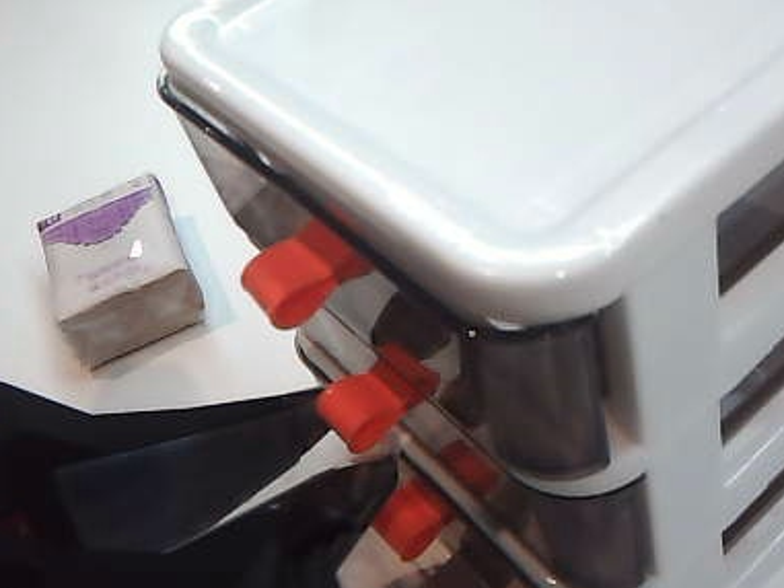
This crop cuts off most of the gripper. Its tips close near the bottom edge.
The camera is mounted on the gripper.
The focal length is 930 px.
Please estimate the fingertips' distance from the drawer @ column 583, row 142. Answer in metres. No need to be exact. 0.09
